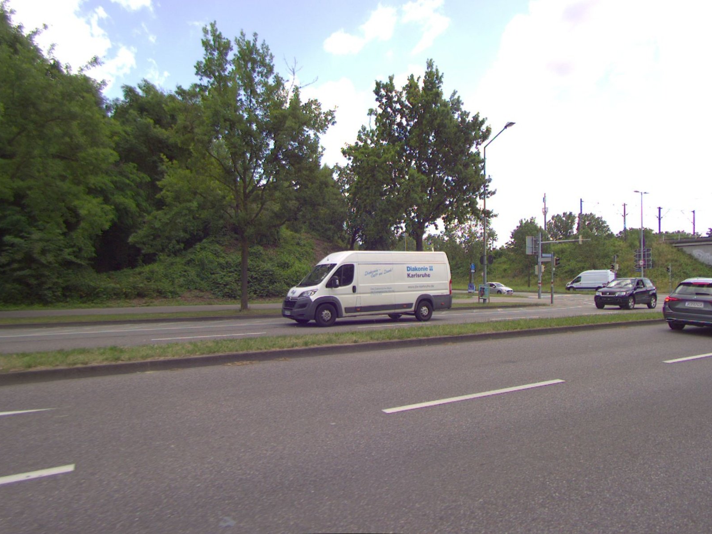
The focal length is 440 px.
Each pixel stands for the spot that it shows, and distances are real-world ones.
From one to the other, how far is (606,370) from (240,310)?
14.4 m

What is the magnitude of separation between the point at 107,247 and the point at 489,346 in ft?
110

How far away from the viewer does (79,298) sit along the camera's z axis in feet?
68.8

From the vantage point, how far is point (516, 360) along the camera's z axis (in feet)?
23.9

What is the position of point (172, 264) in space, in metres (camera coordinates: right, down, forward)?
(-10.77, -0.12, 25.80)

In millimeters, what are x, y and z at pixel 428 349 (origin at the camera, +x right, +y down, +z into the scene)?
(1310, 1445, 7922)

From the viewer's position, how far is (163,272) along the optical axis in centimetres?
2506

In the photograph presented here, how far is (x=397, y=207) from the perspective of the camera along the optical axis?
26.5m

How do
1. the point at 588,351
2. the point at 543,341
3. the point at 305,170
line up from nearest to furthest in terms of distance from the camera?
the point at 588,351
the point at 543,341
the point at 305,170

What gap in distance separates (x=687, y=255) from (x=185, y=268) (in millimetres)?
65606

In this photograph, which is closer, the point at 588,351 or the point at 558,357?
the point at 558,357

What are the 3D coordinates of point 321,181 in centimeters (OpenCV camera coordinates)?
(-147, -357, 1901)

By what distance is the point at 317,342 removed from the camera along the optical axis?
7.78 m

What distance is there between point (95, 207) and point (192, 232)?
51.5ft

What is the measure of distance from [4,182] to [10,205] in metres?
8.54

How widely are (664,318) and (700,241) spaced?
6189 centimetres

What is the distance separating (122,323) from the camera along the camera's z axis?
543 inches

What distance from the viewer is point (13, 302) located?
19189 millimetres

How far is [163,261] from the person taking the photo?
85.4 feet

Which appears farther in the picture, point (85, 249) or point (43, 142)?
point (85, 249)

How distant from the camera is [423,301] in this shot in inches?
635

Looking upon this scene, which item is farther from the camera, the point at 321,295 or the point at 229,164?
the point at 229,164

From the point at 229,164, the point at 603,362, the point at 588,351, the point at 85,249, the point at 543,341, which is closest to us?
the point at 603,362
